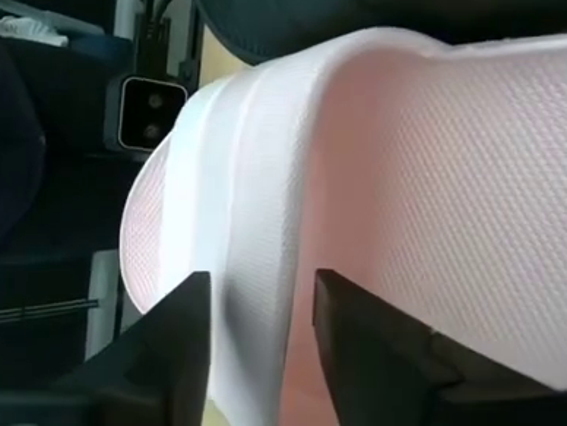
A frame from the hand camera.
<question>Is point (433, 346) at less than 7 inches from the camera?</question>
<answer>yes</answer>
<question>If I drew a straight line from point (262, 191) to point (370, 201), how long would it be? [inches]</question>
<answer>1.4</answer>
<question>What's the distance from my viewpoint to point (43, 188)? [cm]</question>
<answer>78.8</answer>
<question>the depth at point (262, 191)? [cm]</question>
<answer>10.3</answer>
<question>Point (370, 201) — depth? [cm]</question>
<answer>12.5</answer>
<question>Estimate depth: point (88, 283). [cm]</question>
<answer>251.7</answer>
